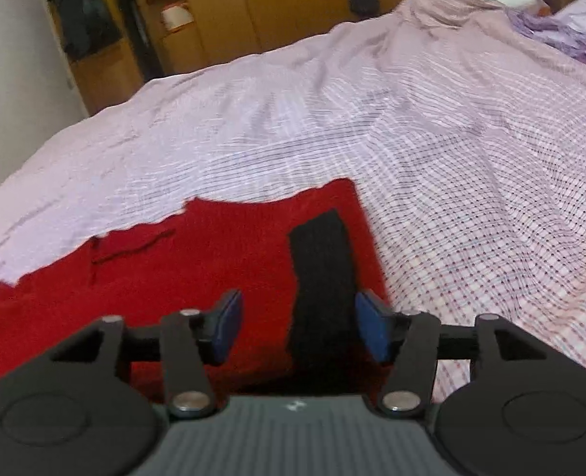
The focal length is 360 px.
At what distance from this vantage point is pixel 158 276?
0.908ft

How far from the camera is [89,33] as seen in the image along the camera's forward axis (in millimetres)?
2120

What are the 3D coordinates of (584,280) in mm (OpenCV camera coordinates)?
(171, 29, 158)

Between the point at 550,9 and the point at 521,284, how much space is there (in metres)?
1.140

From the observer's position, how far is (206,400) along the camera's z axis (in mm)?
59

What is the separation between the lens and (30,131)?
6.833 ft

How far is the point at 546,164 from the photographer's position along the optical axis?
0.267 meters

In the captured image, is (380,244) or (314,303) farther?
(380,244)

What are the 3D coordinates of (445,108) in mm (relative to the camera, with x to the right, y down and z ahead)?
(194, -163, 405)

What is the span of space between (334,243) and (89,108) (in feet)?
11.506

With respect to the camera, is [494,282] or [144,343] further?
[494,282]

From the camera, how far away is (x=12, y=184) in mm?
798

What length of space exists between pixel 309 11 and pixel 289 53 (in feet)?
4.911

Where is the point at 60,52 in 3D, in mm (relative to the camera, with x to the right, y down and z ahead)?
(-2212, -1701, 2519)

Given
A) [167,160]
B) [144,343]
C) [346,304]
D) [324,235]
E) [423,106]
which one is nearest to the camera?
[144,343]

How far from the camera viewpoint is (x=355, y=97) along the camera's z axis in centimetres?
48.9

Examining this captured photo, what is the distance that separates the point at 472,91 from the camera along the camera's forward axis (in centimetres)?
42.0

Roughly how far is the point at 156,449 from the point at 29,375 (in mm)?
35

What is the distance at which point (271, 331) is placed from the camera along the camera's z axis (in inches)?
7.14

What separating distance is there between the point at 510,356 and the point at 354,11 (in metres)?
2.675

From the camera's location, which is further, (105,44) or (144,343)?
(105,44)

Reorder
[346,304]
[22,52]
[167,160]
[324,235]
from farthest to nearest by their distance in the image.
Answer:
[22,52]
[167,160]
[324,235]
[346,304]

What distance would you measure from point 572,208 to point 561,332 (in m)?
0.133
